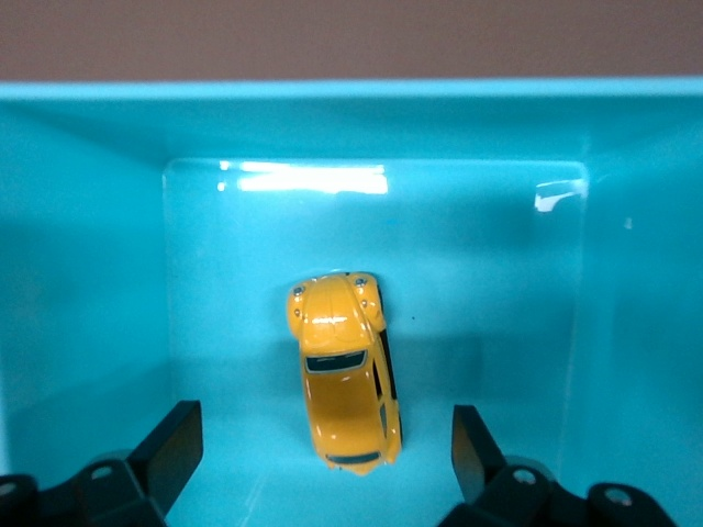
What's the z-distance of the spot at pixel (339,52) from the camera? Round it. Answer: 21 cm or so.
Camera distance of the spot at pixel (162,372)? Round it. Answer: Depth: 24 cm.
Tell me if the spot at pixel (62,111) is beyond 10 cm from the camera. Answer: yes
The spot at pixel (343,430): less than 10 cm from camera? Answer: no
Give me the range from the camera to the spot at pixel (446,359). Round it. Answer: About 23 cm.
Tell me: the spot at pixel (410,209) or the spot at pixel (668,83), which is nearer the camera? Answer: The spot at pixel (668,83), it seems.
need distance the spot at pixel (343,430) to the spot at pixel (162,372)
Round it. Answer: Approximately 11 cm.
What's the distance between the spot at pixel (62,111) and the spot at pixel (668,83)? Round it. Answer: Roughly 19 cm.
